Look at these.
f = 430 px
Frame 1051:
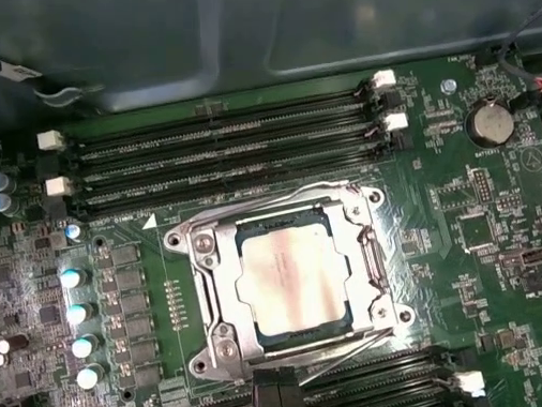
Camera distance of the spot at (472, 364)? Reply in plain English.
I'd estimate 0.176 m.
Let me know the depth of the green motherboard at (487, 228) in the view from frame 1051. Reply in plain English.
0.207 m, roughly.
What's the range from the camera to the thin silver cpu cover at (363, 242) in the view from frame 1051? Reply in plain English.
It's 0.192 m away.
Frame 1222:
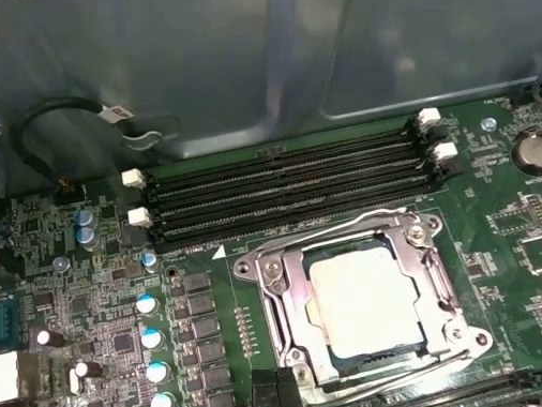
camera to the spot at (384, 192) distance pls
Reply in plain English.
I'd say 0.211 m.
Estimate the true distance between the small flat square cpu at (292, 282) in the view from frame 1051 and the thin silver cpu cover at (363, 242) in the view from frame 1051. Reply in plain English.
Best guess: 0.038 m.
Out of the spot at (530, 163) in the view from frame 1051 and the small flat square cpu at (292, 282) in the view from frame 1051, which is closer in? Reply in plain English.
It's the small flat square cpu at (292, 282) in the view from frame 1051.
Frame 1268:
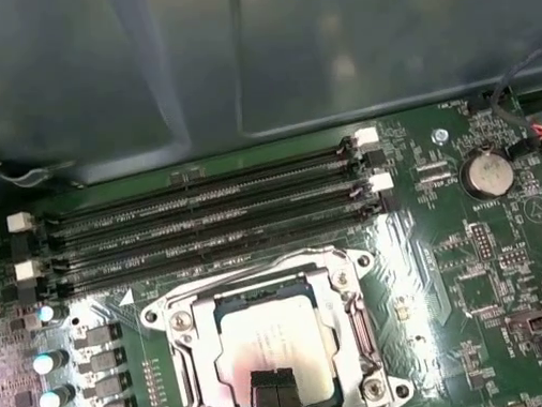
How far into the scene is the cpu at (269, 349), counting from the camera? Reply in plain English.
It's roughly 0.169 m from the lens.
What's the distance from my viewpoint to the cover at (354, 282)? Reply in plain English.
Estimated at 0.180 m.
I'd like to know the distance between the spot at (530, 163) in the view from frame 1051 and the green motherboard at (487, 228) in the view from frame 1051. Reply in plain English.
Best guess: 0.042 m.
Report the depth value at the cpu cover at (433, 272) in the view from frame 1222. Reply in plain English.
Roughly 0.193 m from the viewpoint.
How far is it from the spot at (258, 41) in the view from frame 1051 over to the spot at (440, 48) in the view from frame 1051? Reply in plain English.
Around 0.099 m.
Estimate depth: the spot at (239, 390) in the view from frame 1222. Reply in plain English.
Looks like 0.174 m.
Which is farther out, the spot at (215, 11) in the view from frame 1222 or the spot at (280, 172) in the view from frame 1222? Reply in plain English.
That would be the spot at (280, 172) in the view from frame 1222.
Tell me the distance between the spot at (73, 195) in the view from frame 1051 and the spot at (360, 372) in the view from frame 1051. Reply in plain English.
Looks like 0.144 m.
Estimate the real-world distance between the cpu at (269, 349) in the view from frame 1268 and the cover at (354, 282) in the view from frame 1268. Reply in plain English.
Looks like 0.045 m.
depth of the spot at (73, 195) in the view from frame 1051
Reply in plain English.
About 0.172 m from the camera.
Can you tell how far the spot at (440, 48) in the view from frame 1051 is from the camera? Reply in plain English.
Close to 0.213 m.
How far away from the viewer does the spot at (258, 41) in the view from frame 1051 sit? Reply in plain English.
Depth: 0.169 m.
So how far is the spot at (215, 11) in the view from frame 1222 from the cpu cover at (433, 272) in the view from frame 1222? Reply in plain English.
I'd say 0.141 m.
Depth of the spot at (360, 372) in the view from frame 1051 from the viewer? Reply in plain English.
Roughly 0.184 m.
